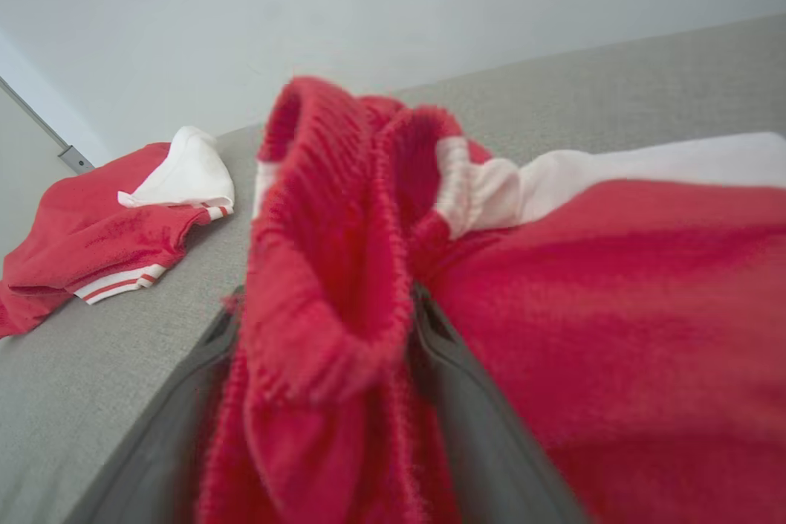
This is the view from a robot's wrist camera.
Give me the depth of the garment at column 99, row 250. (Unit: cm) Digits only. 25.6
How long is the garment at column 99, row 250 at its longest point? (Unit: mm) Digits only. 192
